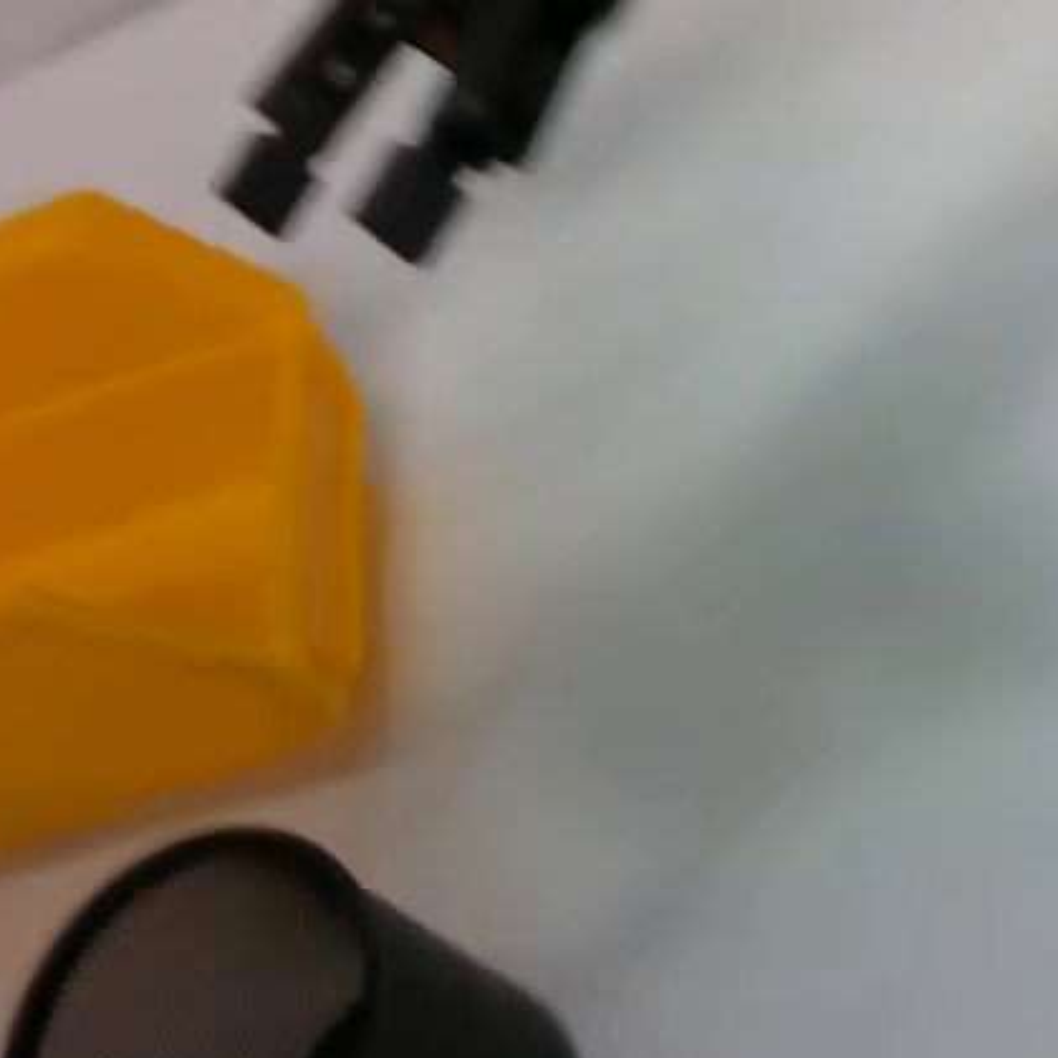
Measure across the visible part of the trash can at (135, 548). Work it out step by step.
True span: about 18.4 cm
Edge pixels: (135, 210), (135, 816)
Apparent span = 816 - 210 = 606 px
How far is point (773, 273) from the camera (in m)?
0.544
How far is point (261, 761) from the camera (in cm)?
46.4
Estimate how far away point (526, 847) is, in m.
0.434
